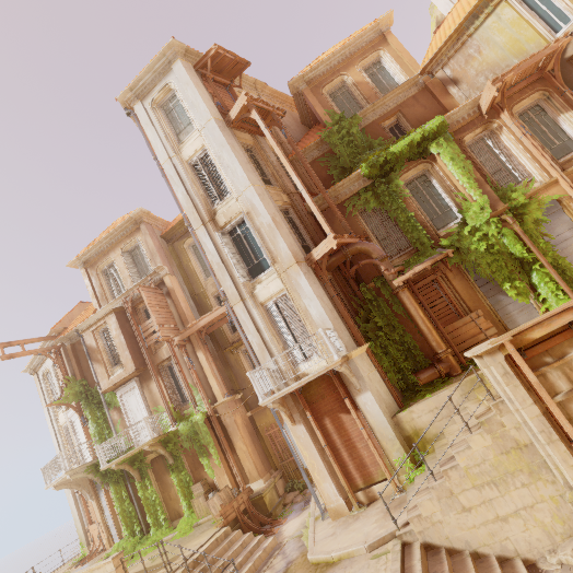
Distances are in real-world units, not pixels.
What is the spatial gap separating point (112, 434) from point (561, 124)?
2669 cm

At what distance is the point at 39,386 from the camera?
24165 millimetres

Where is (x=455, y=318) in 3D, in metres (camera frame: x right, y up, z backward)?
(6.65, -1.27, -13.95)

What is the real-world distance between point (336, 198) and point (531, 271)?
8071 mm

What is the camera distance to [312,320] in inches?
510

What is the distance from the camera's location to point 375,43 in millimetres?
19231

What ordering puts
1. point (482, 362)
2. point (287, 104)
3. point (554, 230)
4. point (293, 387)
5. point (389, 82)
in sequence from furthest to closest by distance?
point (287, 104)
point (389, 82)
point (554, 230)
point (293, 387)
point (482, 362)

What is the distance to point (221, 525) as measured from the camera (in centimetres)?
1403

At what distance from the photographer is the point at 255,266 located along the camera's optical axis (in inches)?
574

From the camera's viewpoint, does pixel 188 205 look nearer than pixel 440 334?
No

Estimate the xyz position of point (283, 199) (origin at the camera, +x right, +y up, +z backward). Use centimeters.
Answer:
(-14, 396, -1599)

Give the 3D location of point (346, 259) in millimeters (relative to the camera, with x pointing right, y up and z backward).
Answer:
(2450, 1111, -14551)

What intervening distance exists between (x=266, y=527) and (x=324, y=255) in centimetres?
1193

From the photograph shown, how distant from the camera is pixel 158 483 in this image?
61.4 ft

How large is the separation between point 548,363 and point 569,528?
363 cm

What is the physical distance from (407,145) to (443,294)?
6.35 metres

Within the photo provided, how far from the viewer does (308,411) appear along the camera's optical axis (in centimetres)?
1235

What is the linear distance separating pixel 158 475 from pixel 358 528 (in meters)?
12.8

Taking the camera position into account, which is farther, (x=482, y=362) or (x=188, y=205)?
(x=188, y=205)

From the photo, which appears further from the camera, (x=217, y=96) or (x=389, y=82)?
(x=389, y=82)

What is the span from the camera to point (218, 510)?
15.1 metres

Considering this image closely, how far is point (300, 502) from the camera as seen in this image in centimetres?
1610

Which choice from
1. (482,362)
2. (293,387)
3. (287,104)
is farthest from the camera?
(287,104)
